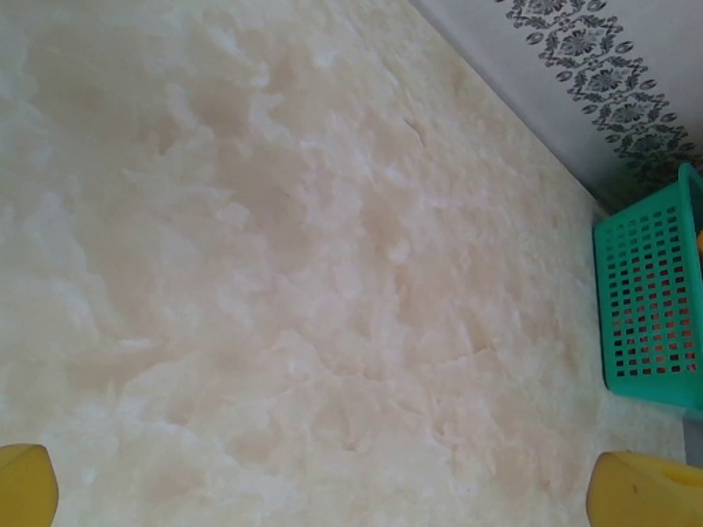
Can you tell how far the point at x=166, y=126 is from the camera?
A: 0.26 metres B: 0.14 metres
A
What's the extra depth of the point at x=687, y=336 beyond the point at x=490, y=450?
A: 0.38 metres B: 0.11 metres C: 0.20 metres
B
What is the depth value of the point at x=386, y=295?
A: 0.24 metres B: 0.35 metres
B
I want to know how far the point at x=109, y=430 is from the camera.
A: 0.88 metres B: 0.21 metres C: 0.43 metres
B
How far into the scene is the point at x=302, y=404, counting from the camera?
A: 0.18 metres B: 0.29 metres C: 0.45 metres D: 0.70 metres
B
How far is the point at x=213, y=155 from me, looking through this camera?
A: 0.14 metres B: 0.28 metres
B
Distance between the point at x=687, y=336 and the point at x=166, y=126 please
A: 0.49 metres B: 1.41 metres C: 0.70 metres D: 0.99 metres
A
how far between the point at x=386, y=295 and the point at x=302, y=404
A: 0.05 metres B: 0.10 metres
B
